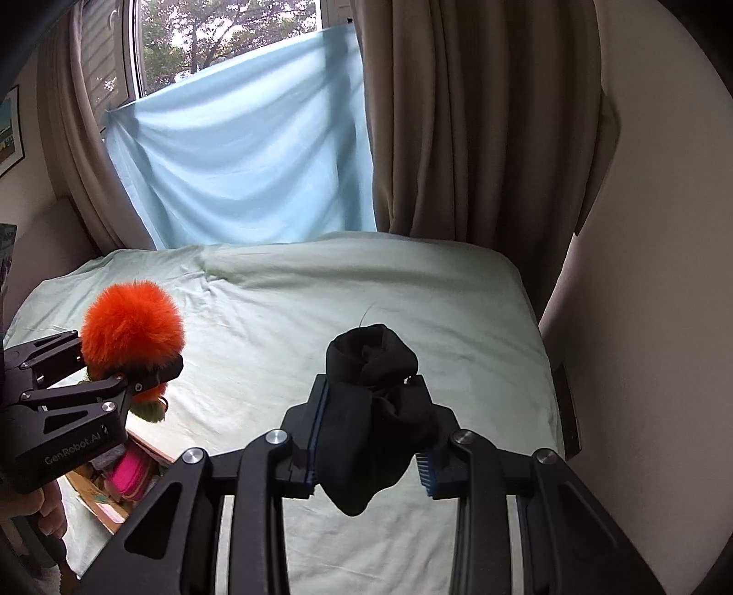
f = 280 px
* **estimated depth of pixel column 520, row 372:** 397 mm
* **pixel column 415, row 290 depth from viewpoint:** 535 mm
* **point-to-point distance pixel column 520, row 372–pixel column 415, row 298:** 236 mm
